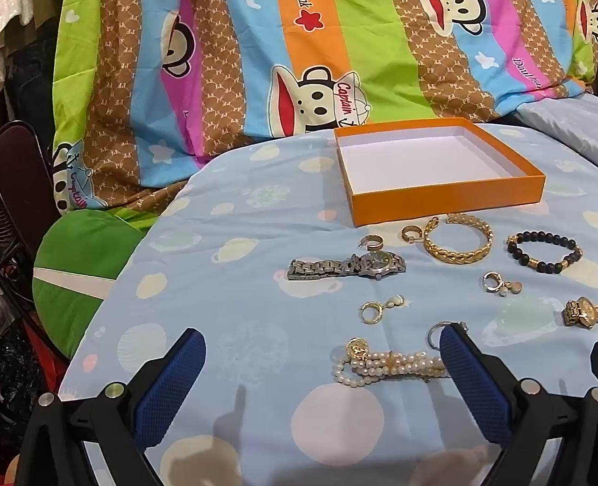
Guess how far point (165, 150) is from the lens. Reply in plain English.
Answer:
Maybe 59.1 cm.
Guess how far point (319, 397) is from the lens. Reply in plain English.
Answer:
Maybe 13.5 cm.
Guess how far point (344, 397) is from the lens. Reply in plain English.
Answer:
Maybe 13.3 cm.
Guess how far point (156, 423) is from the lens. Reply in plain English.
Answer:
Maybe 6.8 cm.
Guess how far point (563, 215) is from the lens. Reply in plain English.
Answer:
Maybe 19.4 cm.
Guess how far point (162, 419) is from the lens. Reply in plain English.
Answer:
Maybe 7.2 cm.
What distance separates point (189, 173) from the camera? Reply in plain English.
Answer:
About 60.8 cm.
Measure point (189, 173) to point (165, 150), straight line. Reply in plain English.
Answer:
It's about 8.4 cm.
